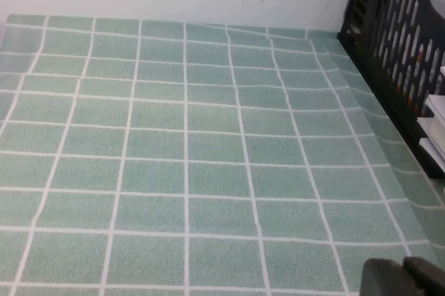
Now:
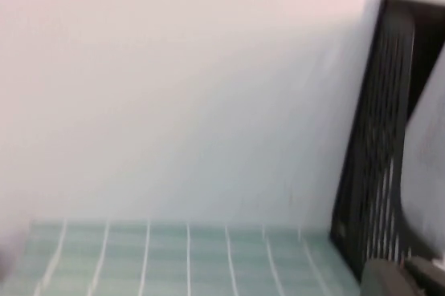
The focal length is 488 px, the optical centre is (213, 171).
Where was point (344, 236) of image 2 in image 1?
[356, 34]
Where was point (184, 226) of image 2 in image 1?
[180, 24]
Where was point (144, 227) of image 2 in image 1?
[135, 24]
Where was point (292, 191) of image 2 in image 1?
out of view
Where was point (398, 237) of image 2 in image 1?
[418, 27]
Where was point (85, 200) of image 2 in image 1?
out of view
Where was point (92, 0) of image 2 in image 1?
out of view
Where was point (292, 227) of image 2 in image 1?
[299, 28]
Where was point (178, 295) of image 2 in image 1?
[174, 90]
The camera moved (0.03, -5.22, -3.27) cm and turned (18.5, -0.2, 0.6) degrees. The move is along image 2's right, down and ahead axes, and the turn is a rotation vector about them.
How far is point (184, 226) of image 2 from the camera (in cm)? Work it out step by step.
In image 1: (180, 24)
Lens distortion: small
Without the rotation = (180, 24) rotated by (-18.5, 0.2, -0.6) degrees = (182, 186)
Disparity in y = 186 - 226 = -40 px
Pixels from centre = 186 - 171 = 15 px
Depth = (focal length · move down - pixels from centre · move ahead) / disparity = (488 · (-5.22) - 15 · (-3.27)) / (-40) = (-2547.36 - (-49.05)) / (-40) = -2498.31 / (-40) = 62.5 cm
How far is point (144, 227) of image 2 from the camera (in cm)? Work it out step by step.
In image 1: (135, 24)
Lens distortion: small
Without the rotation = (135, 24) rotated by (-18.5, 0.2, -0.6) degrees = (139, 187)
Disparity in y = 187 - 227 = -40 px
Pixels from centre = 187 - 171 = 16 px
Depth = (focal length · move down - pixels from centre · move ahead) / disparity = (488 · (-5.22) - 16 · (-3.27)) / (-40) = (-2547.36 - (-52.32)) / (-40) = -2495.04 / (-40) = 62.4 cm
